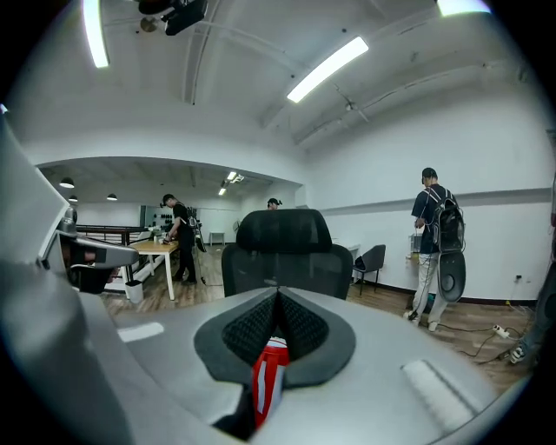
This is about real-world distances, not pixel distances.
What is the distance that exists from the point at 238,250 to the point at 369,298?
7.225 ft

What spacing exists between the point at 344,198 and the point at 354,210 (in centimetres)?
31.8

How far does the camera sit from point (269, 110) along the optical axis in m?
2.269

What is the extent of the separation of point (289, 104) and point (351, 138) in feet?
4.527

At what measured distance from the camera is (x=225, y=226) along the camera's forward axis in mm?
5924

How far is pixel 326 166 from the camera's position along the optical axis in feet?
9.096

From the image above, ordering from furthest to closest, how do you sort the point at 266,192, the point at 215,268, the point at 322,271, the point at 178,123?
1. the point at 266,192
2. the point at 215,268
3. the point at 178,123
4. the point at 322,271

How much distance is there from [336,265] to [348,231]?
93.37 inches

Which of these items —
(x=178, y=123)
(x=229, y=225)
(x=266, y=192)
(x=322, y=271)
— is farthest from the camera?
(x=229, y=225)

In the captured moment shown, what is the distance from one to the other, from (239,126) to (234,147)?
537 millimetres

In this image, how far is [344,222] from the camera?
2.547 metres

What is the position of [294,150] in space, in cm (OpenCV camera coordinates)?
(44.3, -180.1, 306.0)

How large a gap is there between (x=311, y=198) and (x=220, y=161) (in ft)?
7.217

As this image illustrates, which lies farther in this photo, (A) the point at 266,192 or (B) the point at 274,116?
(A) the point at 266,192

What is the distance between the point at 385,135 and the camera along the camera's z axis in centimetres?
164.4

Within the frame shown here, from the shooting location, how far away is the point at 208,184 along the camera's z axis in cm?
542.9

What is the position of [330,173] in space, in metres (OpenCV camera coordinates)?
(1.176, -1.078, 2.690)

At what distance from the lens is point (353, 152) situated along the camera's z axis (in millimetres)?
2204

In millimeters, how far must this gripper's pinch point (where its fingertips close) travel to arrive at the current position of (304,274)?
406

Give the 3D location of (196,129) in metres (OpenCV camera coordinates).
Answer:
(-1.459, -1.671, 1.868)

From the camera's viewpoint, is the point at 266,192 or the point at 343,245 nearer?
the point at 343,245

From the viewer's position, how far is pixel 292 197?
3848 millimetres

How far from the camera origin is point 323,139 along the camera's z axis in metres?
2.751

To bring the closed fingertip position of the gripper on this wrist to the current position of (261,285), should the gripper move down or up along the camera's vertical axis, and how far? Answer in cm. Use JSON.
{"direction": "down", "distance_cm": 19.5}

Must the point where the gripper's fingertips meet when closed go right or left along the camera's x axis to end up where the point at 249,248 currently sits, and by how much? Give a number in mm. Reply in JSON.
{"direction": "left", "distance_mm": 104}

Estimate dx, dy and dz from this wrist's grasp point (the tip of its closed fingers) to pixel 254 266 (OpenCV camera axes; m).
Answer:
(-0.083, 0.125, 0.402)

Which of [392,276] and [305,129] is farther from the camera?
[305,129]
